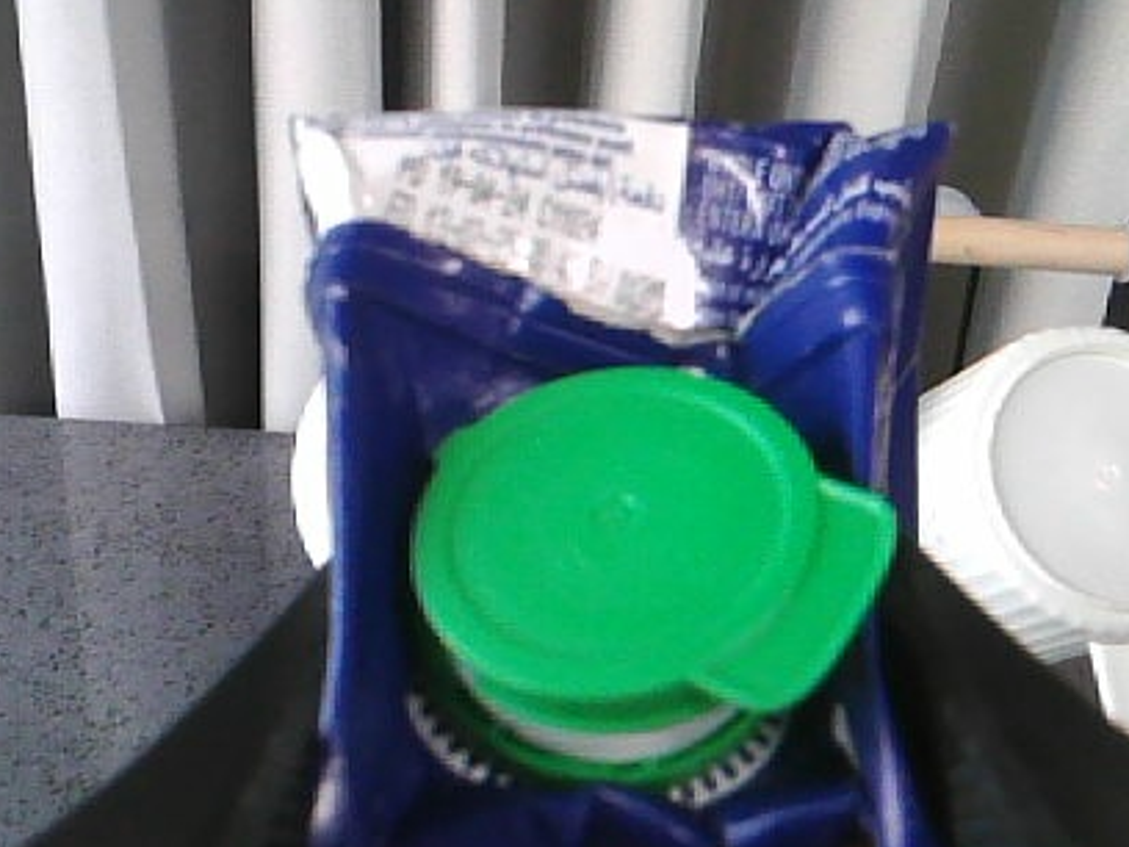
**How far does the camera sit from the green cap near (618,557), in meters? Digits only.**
0.089

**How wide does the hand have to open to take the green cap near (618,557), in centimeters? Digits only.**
3.2

